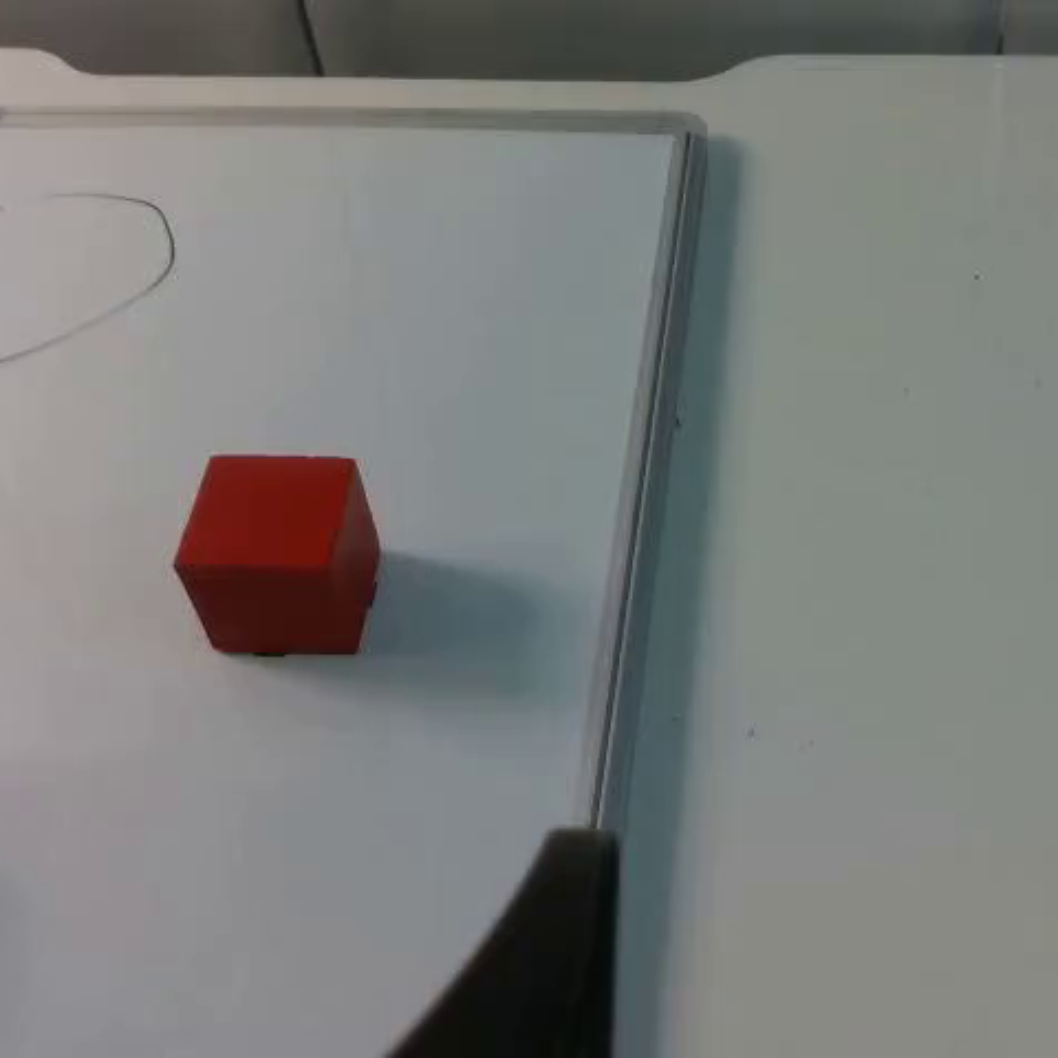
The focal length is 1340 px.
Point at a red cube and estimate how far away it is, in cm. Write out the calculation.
Location: (278, 554)
Edge pixels: (175, 555), (380, 555)
Apparent span = 380 - 175 = 205 px
Real span ≈ 7.2 cm
Depth = focal length · real span / apparent span = 1340 · 7.2 / 205 = 47.1 cm
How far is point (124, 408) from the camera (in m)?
0.555
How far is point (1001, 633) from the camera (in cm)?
46.3
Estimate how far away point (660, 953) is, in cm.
39.6
